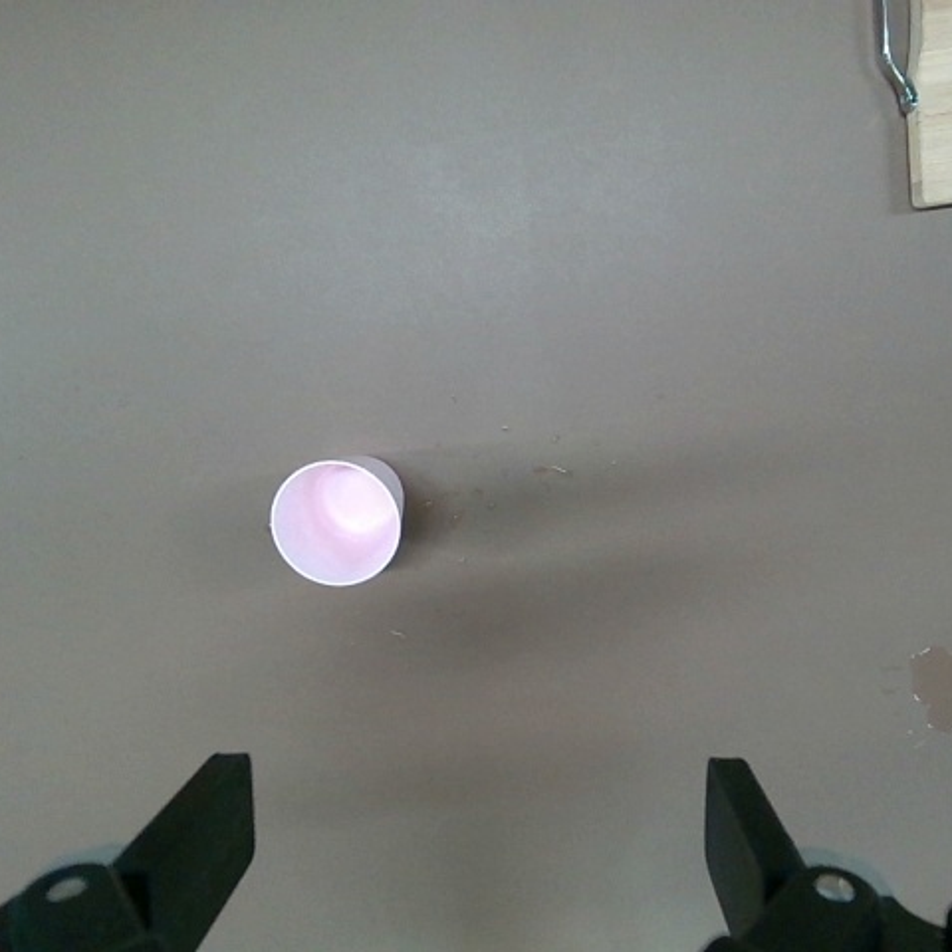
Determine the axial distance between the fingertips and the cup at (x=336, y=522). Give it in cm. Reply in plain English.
36.5 cm.
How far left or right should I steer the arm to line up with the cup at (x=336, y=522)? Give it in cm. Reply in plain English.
About 12.5 cm to the left, I think.
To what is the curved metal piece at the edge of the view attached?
The light wooden object
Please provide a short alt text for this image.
A robotic gripper is positioned near a pale cup on a grey-brown surface.
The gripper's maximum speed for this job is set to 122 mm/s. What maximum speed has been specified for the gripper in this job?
The specified maximum speed is 122 mm/s.
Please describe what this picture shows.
The picture shows a pale pinkish-white cup standing on a plain grey-brown surface, with two black gripper fingers at the lower edge and part of a light wooden object with a metal handle in the upper right corner.
